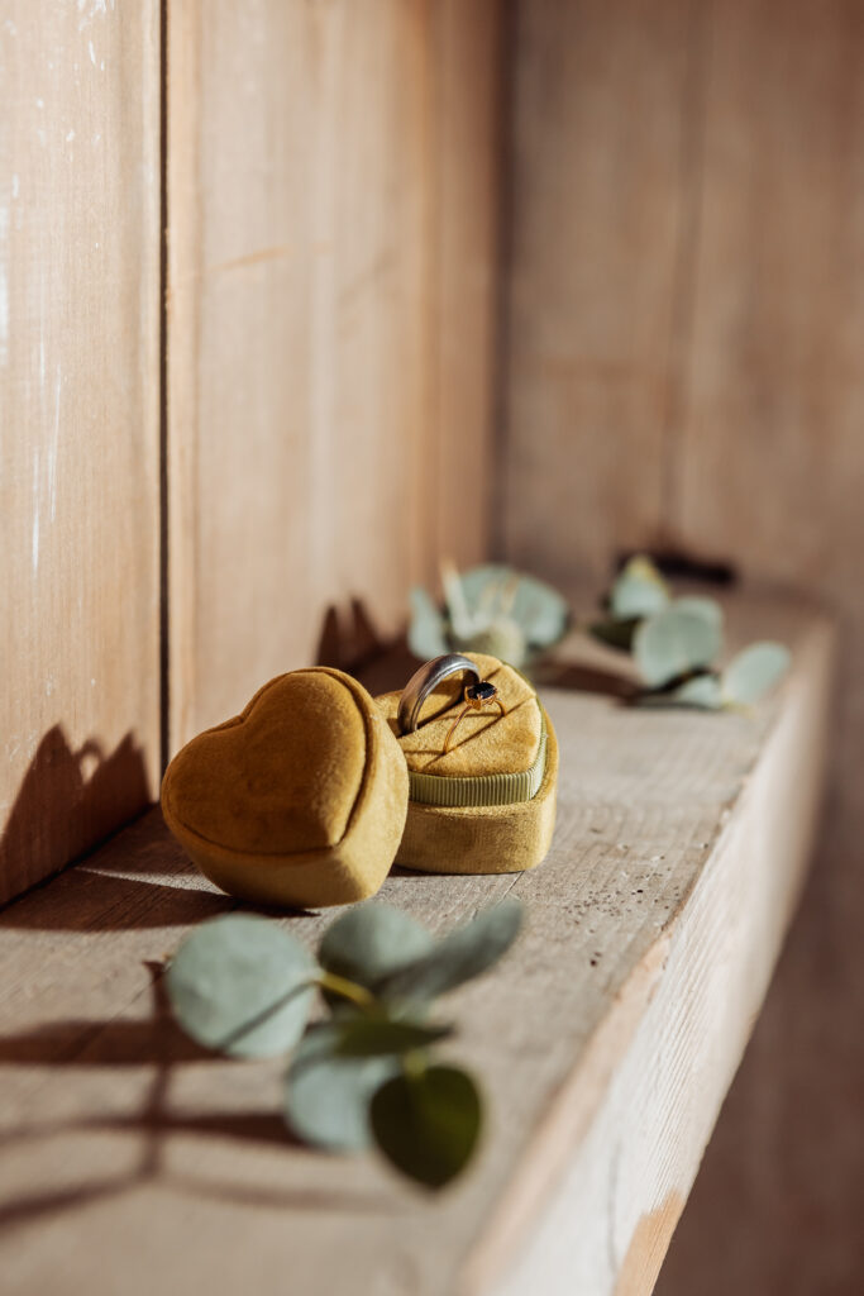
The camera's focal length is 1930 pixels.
<question>Camera-to-point at (190,408) range (cm)? A rough figure will do.</question>
<answer>51</answer>
<question>Is the eucalyptus sprig near (357,1025) nearer the camera than the green ribbon trim near (481,785) is? Yes or no?</question>
<answer>Yes.</answer>
<question>Is the distance from the camera to the green leaf near (242,986) smaller than the distance from the camera to the point at (262,190)? Yes or no?</question>
<answer>Yes.</answer>
<question>Give me the depth of the wedding ring near (433,681). (Unit: cm) A rough figure will do.</question>
<answer>47</answer>
<question>What's the depth of the point at (44,56) in this frame (cm)? A rough figure will do.</question>
<answer>43</answer>
